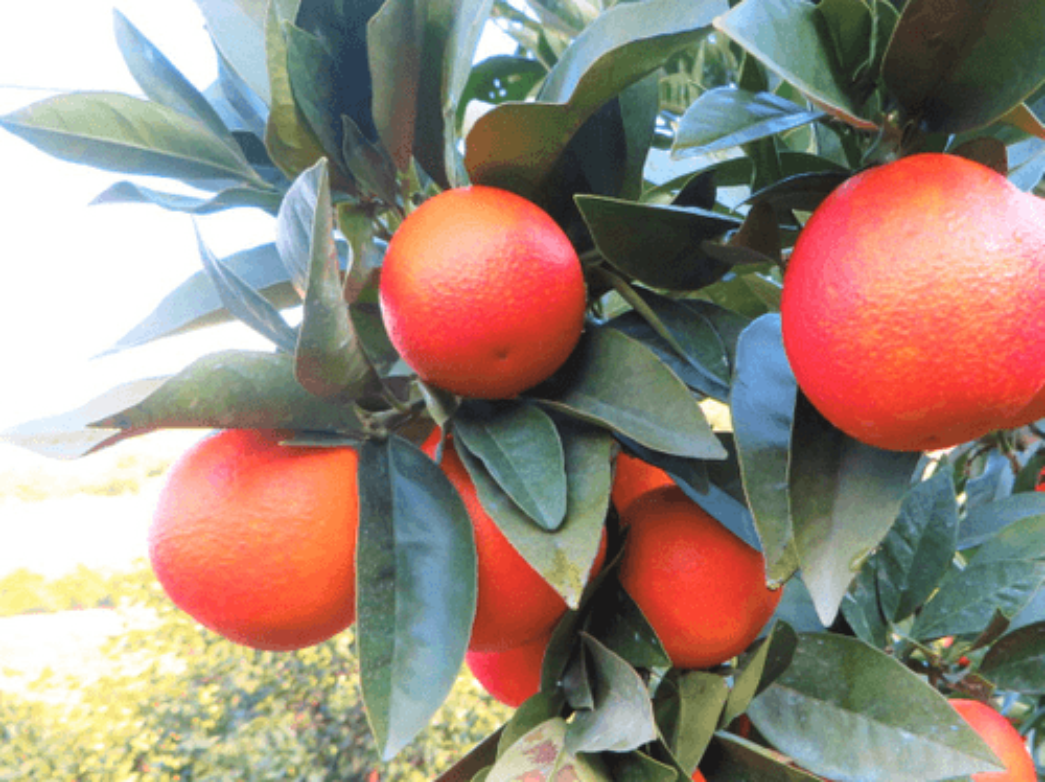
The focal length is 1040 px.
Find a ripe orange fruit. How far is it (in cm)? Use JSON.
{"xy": [260, 538], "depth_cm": 33.1}
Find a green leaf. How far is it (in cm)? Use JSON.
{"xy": [408, 588], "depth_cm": 31.9}
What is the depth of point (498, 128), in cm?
32.6
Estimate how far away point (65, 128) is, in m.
0.364
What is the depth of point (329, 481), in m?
0.343
